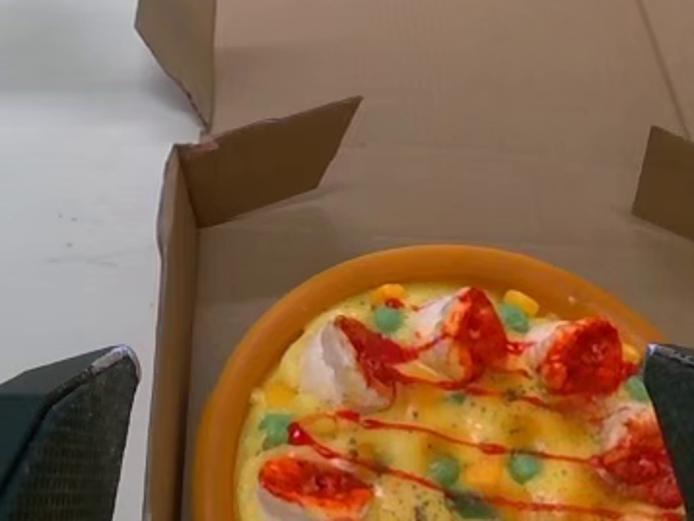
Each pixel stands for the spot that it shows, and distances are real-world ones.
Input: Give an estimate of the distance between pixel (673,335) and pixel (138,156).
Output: 8.1 in.
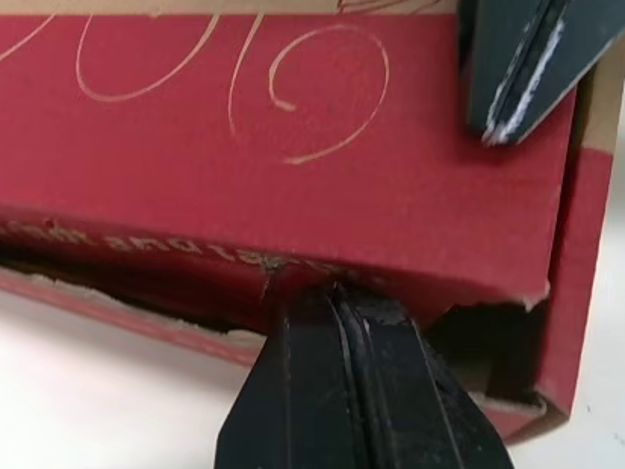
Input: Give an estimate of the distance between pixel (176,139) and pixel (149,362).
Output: 2.2 in.
